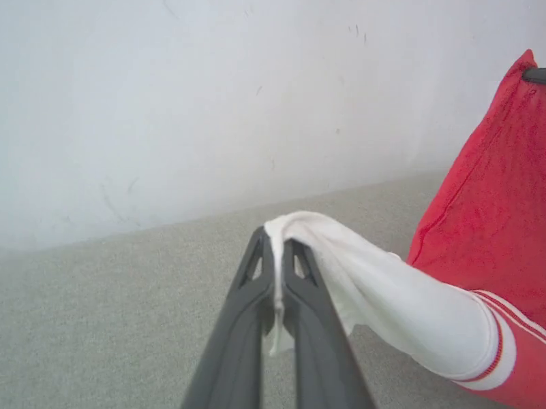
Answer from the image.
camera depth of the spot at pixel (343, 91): 55.5 centimetres.
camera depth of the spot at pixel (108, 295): 31.1 centimetres.
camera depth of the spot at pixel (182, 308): 29.3 centimetres.
